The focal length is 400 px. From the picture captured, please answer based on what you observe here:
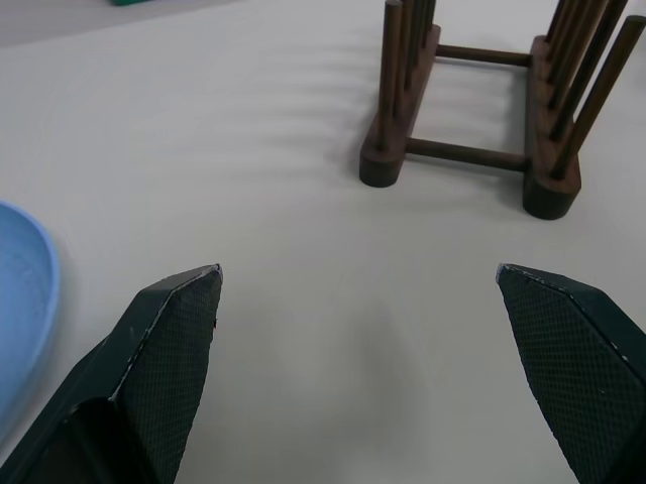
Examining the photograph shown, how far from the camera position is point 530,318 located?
0.088m

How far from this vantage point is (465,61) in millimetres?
347

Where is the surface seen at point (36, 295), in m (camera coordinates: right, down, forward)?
(-0.128, 0.024, 0.176)

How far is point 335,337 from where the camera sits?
0.530 feet

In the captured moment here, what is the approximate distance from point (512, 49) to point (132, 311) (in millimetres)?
403

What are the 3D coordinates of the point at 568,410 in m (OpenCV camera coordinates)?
(0.046, 0.031, 0.074)

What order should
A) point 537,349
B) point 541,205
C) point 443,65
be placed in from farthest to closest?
point 443,65, point 541,205, point 537,349

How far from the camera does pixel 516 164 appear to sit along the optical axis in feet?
0.771

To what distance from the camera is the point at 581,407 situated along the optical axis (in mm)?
70

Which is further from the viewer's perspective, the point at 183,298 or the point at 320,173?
the point at 320,173

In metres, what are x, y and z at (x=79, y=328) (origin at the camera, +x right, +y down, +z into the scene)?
(-0.107, 0.037, 0.174)

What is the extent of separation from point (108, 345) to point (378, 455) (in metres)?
0.098

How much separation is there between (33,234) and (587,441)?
236 millimetres

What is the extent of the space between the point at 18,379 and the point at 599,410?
0.182 m

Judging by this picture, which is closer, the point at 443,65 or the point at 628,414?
the point at 628,414

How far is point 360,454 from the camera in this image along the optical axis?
5.06 inches

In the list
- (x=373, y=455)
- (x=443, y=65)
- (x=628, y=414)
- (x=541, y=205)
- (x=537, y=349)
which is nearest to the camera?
(x=628, y=414)

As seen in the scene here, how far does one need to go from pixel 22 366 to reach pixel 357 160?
197 mm

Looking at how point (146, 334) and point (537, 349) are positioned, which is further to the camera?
point (537, 349)

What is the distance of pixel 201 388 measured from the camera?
8.5cm

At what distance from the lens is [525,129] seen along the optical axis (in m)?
0.272

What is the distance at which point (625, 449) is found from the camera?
0.062 metres
